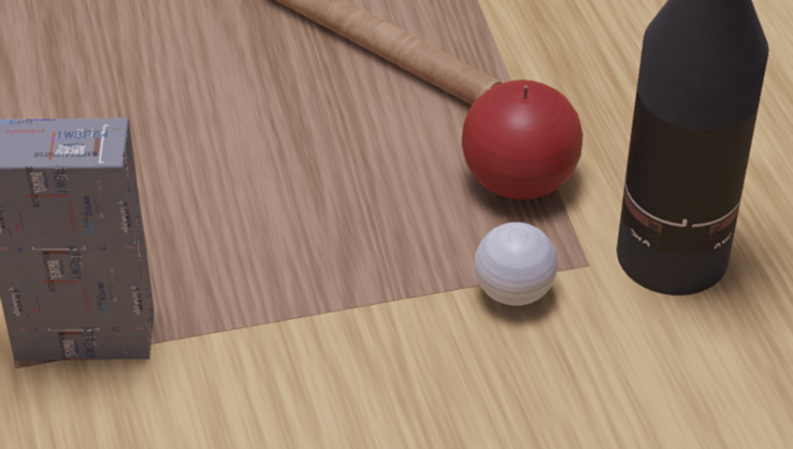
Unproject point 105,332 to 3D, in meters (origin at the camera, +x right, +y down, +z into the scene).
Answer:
(-0.184, 0.068, 1.196)

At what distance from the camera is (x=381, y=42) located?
140.1 cm

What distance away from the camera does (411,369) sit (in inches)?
47.74

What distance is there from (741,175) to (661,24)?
0.12 metres

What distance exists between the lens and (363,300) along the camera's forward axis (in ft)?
4.11

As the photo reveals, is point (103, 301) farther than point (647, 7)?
No

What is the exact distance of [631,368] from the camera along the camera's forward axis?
121.4 cm

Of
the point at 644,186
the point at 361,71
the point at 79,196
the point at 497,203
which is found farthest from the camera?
the point at 361,71

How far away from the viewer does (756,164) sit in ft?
4.41

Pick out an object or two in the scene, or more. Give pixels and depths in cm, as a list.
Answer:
- box [73, 241]: 113.5 cm

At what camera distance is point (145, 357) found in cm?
121.5

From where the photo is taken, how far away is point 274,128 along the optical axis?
1.36 m

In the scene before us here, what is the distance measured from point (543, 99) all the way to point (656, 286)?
14.6cm

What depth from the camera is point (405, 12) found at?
145.5 centimetres

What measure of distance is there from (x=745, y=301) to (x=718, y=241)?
0.169ft

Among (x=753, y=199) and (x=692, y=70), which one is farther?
(x=753, y=199)

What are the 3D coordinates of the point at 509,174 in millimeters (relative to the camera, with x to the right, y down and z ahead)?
(75, -34, 1271)

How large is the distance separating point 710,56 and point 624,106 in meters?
0.27
